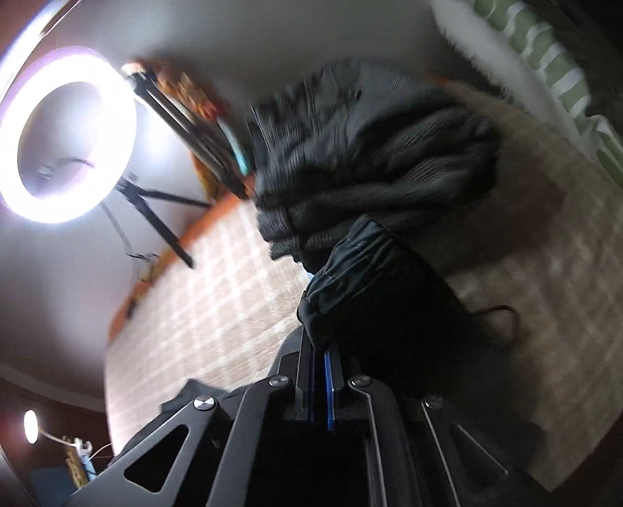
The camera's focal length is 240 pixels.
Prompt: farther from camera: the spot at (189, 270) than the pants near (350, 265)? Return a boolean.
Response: true

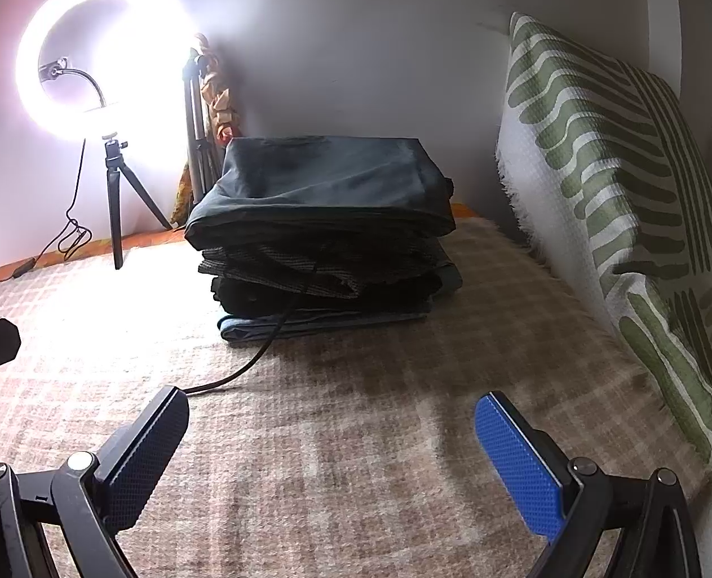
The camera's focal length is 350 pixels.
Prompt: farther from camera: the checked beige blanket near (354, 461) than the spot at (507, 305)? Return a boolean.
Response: false

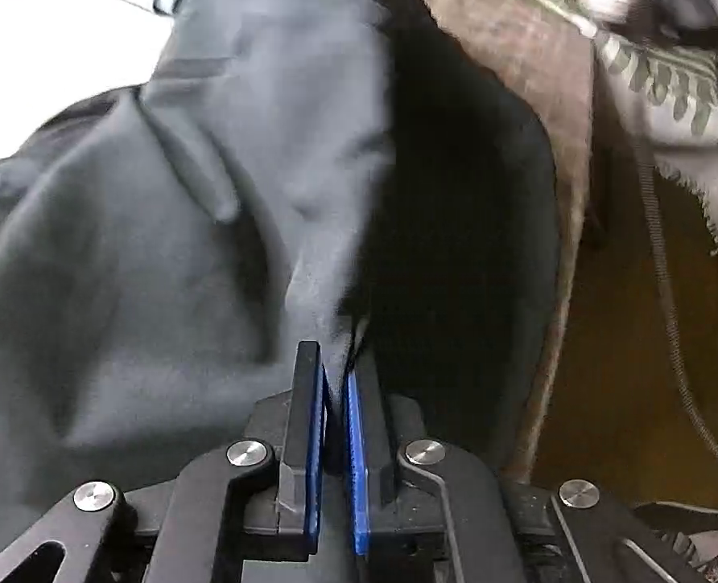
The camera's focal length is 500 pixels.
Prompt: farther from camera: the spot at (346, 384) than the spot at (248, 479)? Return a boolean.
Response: true

